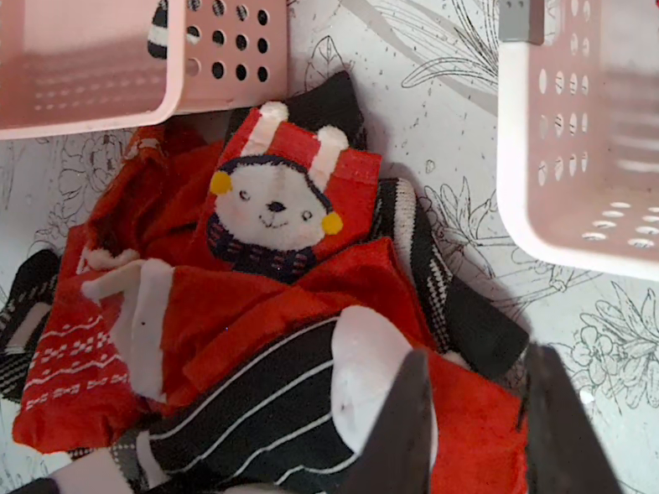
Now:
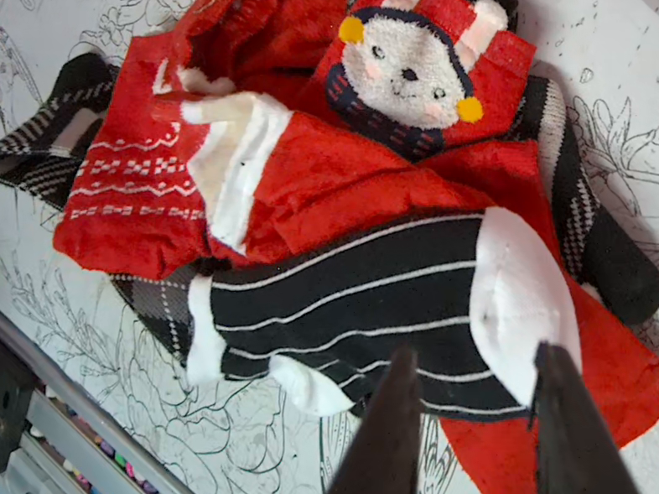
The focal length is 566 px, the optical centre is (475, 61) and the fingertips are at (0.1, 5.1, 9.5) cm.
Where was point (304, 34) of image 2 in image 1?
[190, 194]
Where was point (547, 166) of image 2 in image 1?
[403, 255]
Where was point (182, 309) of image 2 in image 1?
[133, 467]
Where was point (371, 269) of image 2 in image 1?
[260, 389]
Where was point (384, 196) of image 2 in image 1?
[264, 320]
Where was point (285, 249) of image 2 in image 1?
[194, 390]
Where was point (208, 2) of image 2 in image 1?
[111, 186]
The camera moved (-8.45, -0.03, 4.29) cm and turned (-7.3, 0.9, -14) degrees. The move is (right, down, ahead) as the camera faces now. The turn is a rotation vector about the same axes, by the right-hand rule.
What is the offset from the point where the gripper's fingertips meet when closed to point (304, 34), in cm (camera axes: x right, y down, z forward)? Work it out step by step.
In image 1: (190, 194)
Lens distortion: small
Corrected for the turn = (190, 194) rotated by (7.3, -0.9, 14) degrees = (168, 48)
Parallax in x = 168 − 304 = -136 px
Pixels from centre = 168 − 475 = -307 px
Depth = (focal length × move right − pixels from centre × move ahead) / parallax = (566 × (-8.45) − (-307) × 4.29) / (-136) = (-4782.7 − (-1317.03)) / (-136) = -3465.67 / (-136) = 25.5 cm
Right of the camera = (x − centre x) × depth / focal length = (304 − 475) × 25.5 / 566 = -7.7 cm
Down from the camera = (y − centre y) × depth / focal length = (34 − 61) × 25.5 / 566 = -1.2 cm
Offset = (right, down, depth) − fingertips = (-7.7, -1.2, 25.5) − (0.1, 5.1, 9.5) = (-7.8, -6.3, 16.0) cm
Between the fingers? no
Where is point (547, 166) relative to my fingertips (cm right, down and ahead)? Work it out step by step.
In image 1: (403, 255)
Lens distortion: small
Corrected for the turn = (403, 255) rotated by (7.3, -0.9, 14) degrees = (362, 155)
Parallax in x = 362 − 547 = -185 px
Pixels from centre = 362 − 475 = -113 px
Depth = (focal length × move right − pixels from centre × move ahead) / parallax = (566 × (-8.45) − (-113) × 4.29) / (-185) = (-4782.7 − (-484.77)) / (-185) = -4297.93 / (-185) = 23.2 cm
Right of the camera ≈ 2.9 cm
Down from the camera ≈ 4.0 cm
Offset = (right, down, depth) − fingertips = (2.9, 4.0, 23.2) − (0.1, 5.1, 9.5) = (2.8, -1.1, 13.7) cm
Between the fingers? no
